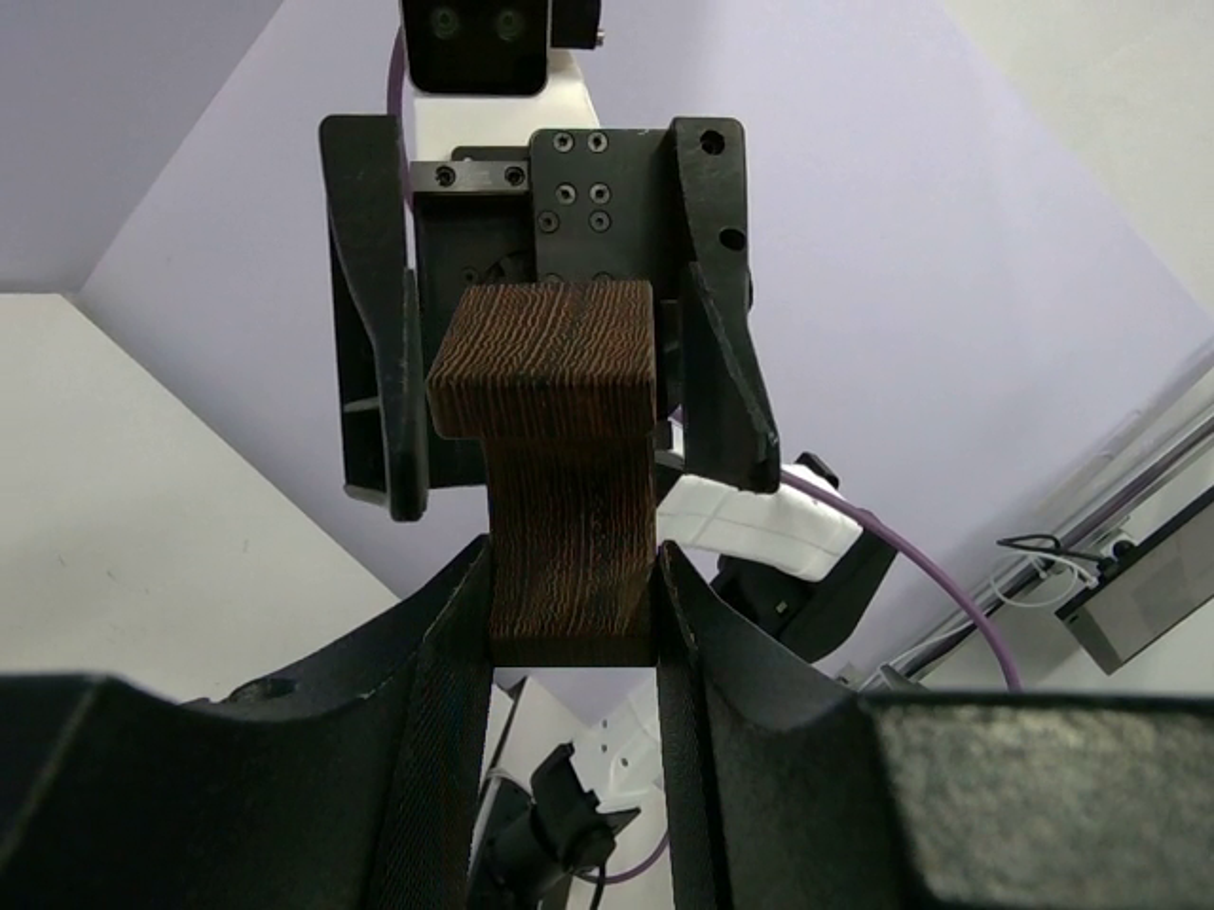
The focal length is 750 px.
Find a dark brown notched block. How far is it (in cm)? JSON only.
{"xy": [541, 374], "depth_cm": 9.7}
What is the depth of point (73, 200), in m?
0.748
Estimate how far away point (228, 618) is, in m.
0.659
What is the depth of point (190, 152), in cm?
82.5
